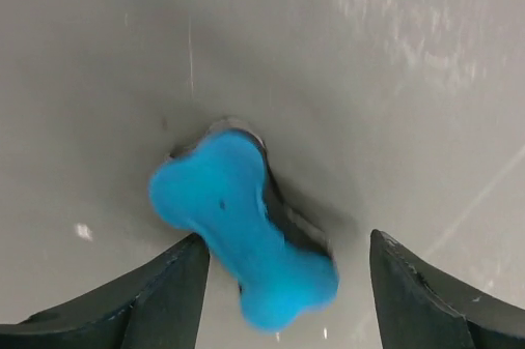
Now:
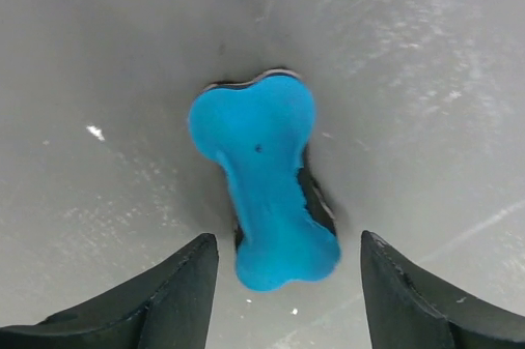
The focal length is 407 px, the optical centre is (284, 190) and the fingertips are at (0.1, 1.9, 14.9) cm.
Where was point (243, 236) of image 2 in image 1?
[241, 287]
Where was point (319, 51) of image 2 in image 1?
[253, 92]
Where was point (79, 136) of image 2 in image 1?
[69, 238]
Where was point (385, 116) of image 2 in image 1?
[340, 129]
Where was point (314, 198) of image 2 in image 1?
[295, 230]
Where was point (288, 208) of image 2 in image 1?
[271, 249]
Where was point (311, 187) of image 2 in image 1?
[289, 220]
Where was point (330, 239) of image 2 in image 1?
[324, 265]
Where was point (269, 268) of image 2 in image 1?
[275, 308]
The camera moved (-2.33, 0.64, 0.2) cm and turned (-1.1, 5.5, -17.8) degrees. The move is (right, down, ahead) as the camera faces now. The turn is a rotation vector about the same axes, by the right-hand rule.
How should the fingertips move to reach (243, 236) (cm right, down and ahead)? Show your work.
Match in image 1: (241, 287)
Lens distortion: small
With the camera's turn undone = (241, 287) rotated by (1.1, -5.5, 17.8) degrees = (175, 257)
Shift in x = 175 − 243 = -68 px
Pixels from centre = 175 − 284 = -109 px
Depth = (focal length × move right − pixels from centre × move ahead) ÷ shift = (407 × (-2.33) − (-109) × 0.2) ÷ (-68) = (-948.31 − (-21.8)) ÷ (-68) = -926.51 ÷ (-68) = 13.6 cm
Right of the camera = (x − centre x) × depth ÷ focal length = (243 − 284) × 13.6 ÷ 407 = -1.4 cm
Down from the camera = (y − centre y) × depth ÷ focal length = (236 − 190) × 13.6 ÷ 407 = 1.5 cm
From the fingertips = (right, down, depth) − fingertips = (-1.4, 1.5, 13.6) − (0.1, 1.9, 14.9) = (-1.5, -0.4, -1.3) cm
Between the fingers? maybe
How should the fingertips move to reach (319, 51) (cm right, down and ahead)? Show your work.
Match in image 1: (253, 92)
Lens distortion: small
With the camera's turn undone = (253, 92) rotated by (1.1, -5.5, 17.8) degrees = (247, 72)
Shift in x = 247 − 319 = -72 px
Pixels from centre = 247 − 284 = -37 px
Depth = (focal length × move right − pixels from centre × move ahead) ÷ shift = (407 × (-2.33) − (-37) × 0.2) ÷ (-72) = (-948.31 − (-7.4)) ÷ (-72) = -940.91 ÷ (-72) = 13.1 cm
Right of the camera = (x − centre x) × depth ÷ focal length = (319 − 284) × 13.1 ÷ 407 = 1.1 cm
Down from the camera = (y − centre y) × depth ÷ focal length = (51 − 190) × 13.1 ÷ 407 = -4.5 cm
From the fingertips = (right, down, depth) − fingertips = (1.1, -4.5, 13.1) − (0.1, 1.9, 14.9) = (1.0, -6.4, -1.8) cm
Between the fingers? no
